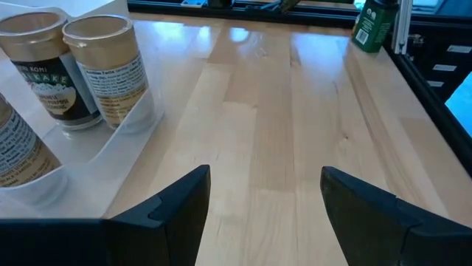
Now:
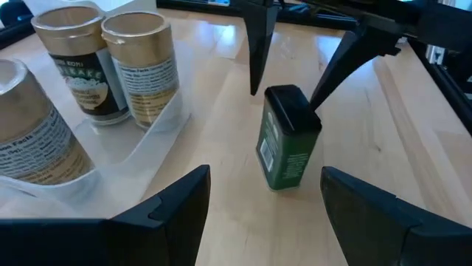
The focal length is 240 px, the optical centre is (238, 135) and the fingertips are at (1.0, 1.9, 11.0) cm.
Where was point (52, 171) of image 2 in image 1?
[17, 176]
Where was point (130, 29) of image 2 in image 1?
[92, 32]
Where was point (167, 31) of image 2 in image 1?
[129, 33]
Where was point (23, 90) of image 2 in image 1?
out of view
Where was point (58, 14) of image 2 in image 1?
[18, 20]
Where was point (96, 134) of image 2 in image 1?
[69, 139]
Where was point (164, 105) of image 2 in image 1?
[132, 106]
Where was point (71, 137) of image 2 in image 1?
[37, 142]
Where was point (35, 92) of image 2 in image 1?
out of view
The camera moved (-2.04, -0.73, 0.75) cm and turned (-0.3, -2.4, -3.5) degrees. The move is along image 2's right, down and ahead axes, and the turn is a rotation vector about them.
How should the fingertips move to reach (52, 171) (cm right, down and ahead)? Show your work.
Match in image 1: (17, 176)
Lens distortion: small
With the camera's turn undone = (17, 176) rotated by (0.3, 2.4, 3.5) degrees = (33, 160)
Shift in x = 33 - 52 = -19 px
Pixels from centre = 33 - 238 = -205 px
Depth = (focal length · move right - pixels from centre · move ahead) / shift = (240 · (-2.04) - (-205) · 0.75) / (-19) = (-489.6 - (-153.75)) / (-19) = -335.85 / (-19) = 17.7 cm
Right of the camera ≈ -13.9 cm
Down from the camera ≈ 2.7 cm
Offset = (right, down, depth) - fingertips = (-13.9, 2.7, 17.7) - (1.0, 1.9, 11.0) = (-14.9, 0.8, 6.7) cm
Is that point where the fingertips would close? no
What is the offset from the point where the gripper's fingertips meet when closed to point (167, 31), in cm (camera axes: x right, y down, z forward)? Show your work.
Match in image 1: (129, 33)
Lens distortion: small
With the camera's turn undone = (129, 33) rotated by (0.3, 2.4, 3.5) degrees = (147, 27)
Shift in x = 147 - 167 = -20 px
Pixels from centre = 147 - 238 = -91 px
Depth = (focal length · move right - pixels from centre · move ahead) / shift = (240 · (-2.04) - (-91) · 0.75) / (-20) = (-489.6 - (-68.25)) / (-20) = -421.35 / (-20) = 21.1 cm
Right of the camera = (x - centre x) · depth / focal length = (167 - 238) · 21.1 / 240 = -6.2 cm
Down from the camera = (y - centre y) · depth / focal length = (31 - 135) · 21.1 / 240 = -9.1 cm
Offset = (right, down, depth) - fingertips = (-6.2, -9.1, 21.1) - (1.0, 1.9, 11.0) = (-7.2, -11.0, 10.1) cm
Is that point where the fingertips would close? no
